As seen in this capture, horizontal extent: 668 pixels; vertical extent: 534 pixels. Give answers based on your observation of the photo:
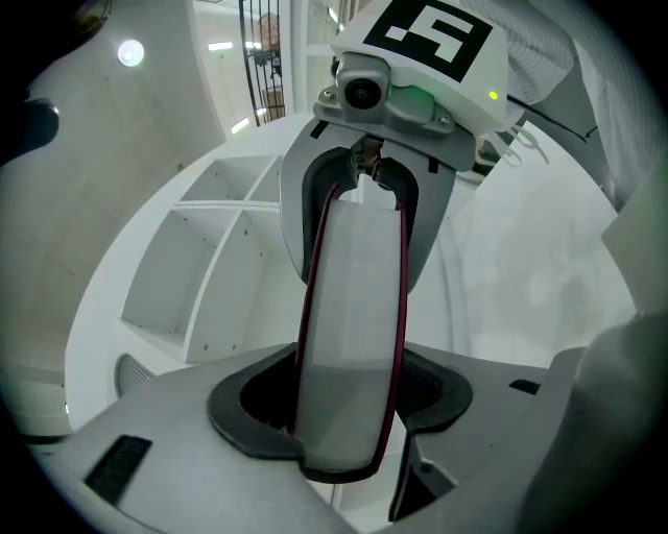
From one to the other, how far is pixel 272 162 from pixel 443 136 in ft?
1.94

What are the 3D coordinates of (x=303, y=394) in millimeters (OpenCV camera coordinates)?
(-19, 73, 75)

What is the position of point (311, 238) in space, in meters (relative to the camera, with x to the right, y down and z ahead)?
(-0.015, -0.018, 0.098)

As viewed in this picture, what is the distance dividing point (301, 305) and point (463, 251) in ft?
2.40

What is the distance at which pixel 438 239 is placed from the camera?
68.3cm

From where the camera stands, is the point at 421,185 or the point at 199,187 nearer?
the point at 421,185

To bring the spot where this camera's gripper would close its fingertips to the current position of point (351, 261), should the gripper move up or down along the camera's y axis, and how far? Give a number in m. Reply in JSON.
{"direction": "up", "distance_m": 0.056}

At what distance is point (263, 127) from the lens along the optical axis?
1222 millimetres

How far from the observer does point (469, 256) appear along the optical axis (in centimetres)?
56.8

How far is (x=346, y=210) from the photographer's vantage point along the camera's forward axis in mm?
88

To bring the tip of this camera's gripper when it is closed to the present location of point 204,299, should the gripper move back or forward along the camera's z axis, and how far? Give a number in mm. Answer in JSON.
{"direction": "forward", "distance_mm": 173}

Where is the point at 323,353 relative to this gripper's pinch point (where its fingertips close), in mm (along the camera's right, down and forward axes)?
(-16, -3, -25)

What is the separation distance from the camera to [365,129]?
74mm

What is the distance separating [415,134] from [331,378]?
0.482ft

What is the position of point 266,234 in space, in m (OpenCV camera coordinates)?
(-0.222, -0.104, 0.475)

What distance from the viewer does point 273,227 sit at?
0.44 m

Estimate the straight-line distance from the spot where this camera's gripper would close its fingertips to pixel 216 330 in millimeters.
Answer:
389

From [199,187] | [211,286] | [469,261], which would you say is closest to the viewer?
[211,286]

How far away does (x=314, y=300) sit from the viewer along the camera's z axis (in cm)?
9.3

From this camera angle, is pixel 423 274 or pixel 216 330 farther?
pixel 423 274

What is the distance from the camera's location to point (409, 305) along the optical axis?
0.56 m

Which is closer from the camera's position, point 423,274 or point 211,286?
point 211,286

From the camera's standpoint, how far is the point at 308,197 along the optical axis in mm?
95

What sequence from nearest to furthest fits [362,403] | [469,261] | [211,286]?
[362,403]
[211,286]
[469,261]

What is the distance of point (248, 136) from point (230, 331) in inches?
66.50

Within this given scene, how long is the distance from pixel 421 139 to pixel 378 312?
0.346 ft

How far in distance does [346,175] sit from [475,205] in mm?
794
